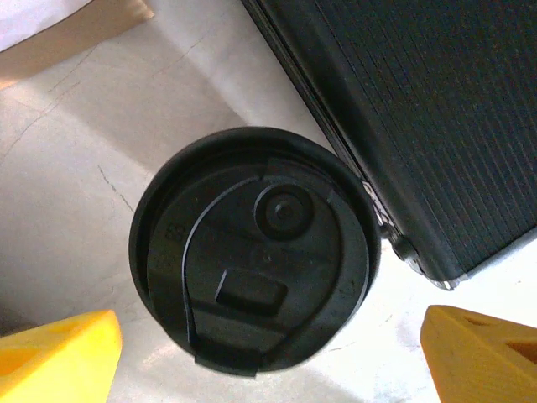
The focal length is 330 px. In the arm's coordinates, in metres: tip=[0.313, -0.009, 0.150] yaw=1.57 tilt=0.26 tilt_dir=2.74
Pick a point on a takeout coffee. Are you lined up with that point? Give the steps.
Takeout coffee: at (256, 253)
Spot straight below the gripper: (263, 292)
Gap right in the image: about -0.002 m
Gap up in the image: about 0.015 m
Image right, in the arm's axes = (cos(yaw), sin(yaw)) = (cos(1.57), sin(1.57)) = (0.001, 1.000)
Image up, in the arm's axes = (-sin(yaw), cos(yaw)) = (-1.000, 0.001)
Move = gap right * image right + gap up * image up = -0.002 * (0.001, 1.000) + 0.015 * (-1.000, 0.001) = (-0.015, -0.002) m
Goal = tip + move = (0.313, -0.009) + (-0.015, -0.002) = (0.298, -0.011) m
Distance to move = sqrt((-0.015)^2 + (-0.002)^2) = 0.015 m
Lined up (within 0.02 m)? 0.015 < 0.02, so yes
